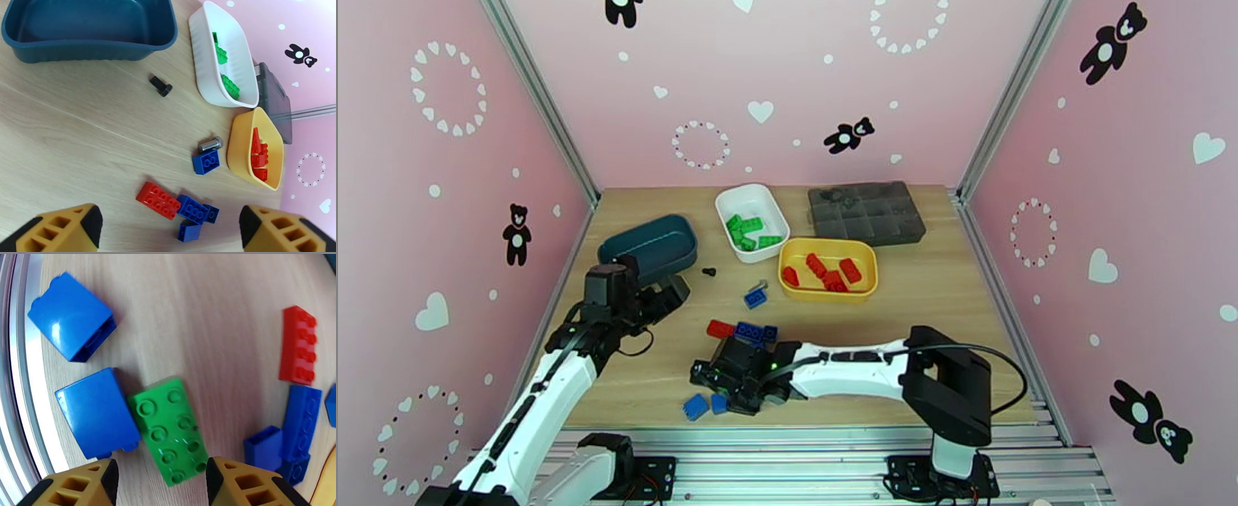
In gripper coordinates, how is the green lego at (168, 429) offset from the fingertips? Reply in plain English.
Should be 0.2 centimetres right, 1.0 centimetres up and 1.9 centimetres forward.

